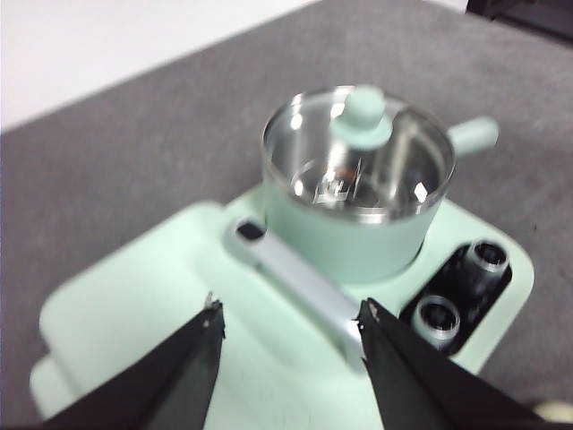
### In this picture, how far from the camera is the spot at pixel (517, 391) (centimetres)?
34.8 cm

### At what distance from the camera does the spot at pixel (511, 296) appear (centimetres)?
34.3 cm

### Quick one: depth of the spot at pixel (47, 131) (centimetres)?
57.5 cm

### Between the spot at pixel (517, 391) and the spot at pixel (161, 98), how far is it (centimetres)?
59.3 cm

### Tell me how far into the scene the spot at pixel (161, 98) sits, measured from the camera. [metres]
0.636 m

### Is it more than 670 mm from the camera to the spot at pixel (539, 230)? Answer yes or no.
no

